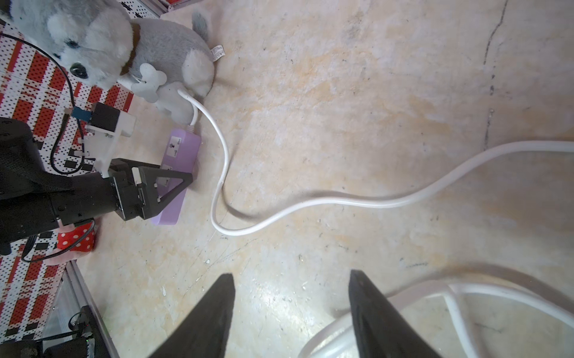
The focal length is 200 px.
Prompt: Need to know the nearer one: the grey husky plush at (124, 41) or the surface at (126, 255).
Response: The grey husky plush at (124, 41).

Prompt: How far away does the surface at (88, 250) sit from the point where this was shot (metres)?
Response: About 0.500 metres.

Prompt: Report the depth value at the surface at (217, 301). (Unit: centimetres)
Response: About 7.6 centimetres.

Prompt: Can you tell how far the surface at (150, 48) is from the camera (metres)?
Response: About 0.299 metres.

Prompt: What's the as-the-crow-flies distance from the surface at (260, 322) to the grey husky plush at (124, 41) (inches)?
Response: About 15.2 inches.

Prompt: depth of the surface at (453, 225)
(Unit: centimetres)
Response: About 17.0 centimetres.

